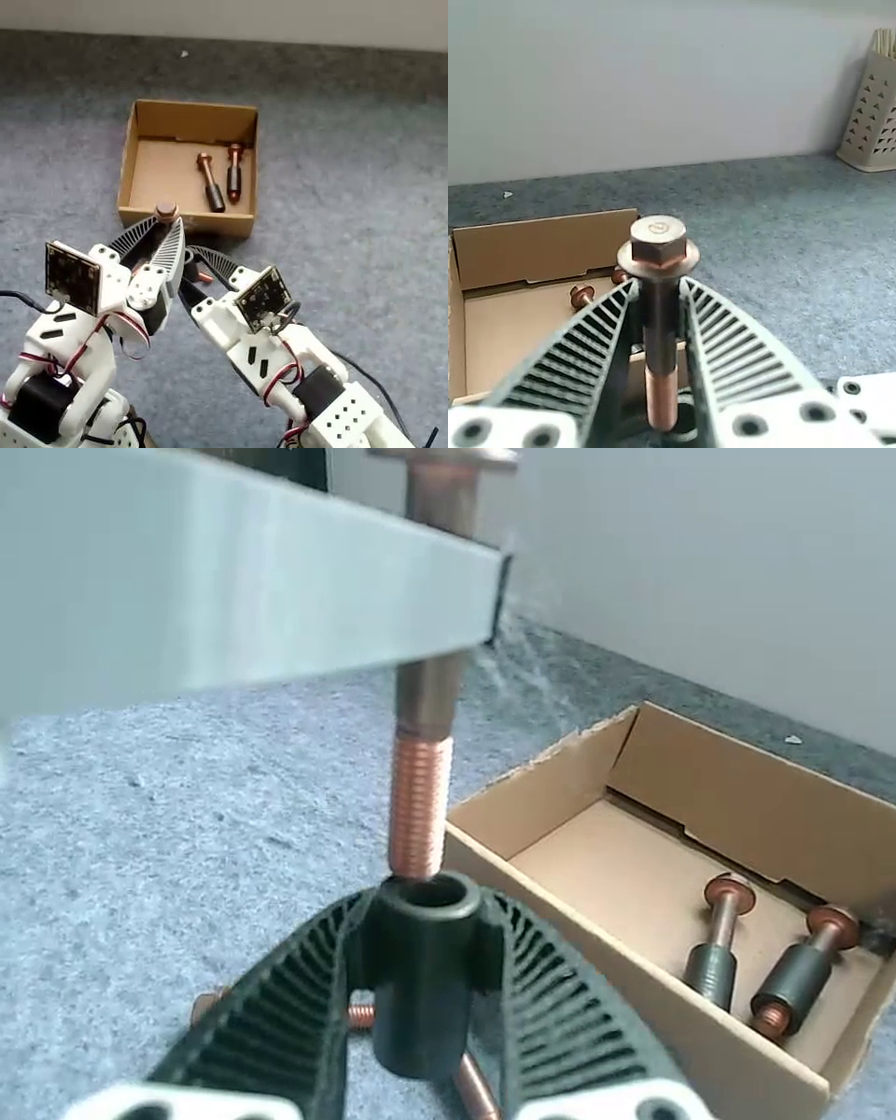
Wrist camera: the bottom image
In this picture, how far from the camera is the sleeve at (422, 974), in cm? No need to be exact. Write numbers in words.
Eleven centimetres.
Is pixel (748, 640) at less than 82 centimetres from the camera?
Yes.
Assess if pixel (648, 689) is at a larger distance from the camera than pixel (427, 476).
Yes.
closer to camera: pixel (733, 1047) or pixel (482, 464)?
Pixel (482, 464).
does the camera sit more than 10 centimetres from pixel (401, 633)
No.
